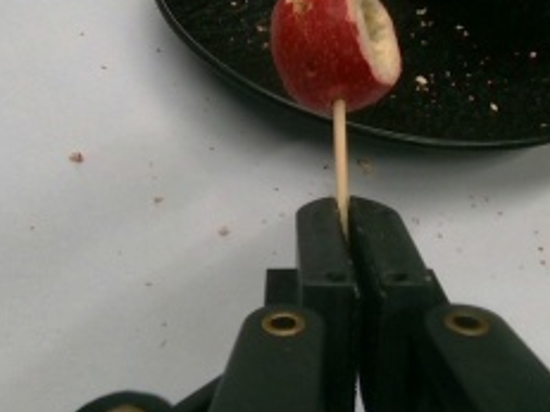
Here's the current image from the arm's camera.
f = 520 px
the spot at column 96, row 208 compared to the spot at column 382, row 265, nearer:
the spot at column 382, row 265
camera range to the spot at column 177, row 60:
0.208 m
range offset the spot at column 484, row 167 behind the spot at column 139, row 244:
0.035 m
the spot at column 317, row 208 range from camera:
0.107 m
viewer distance to the spot at column 20, row 139:
0.174 m
direct distance the spot at column 96, row 208–the spot at column 139, row 244:
0.019 m
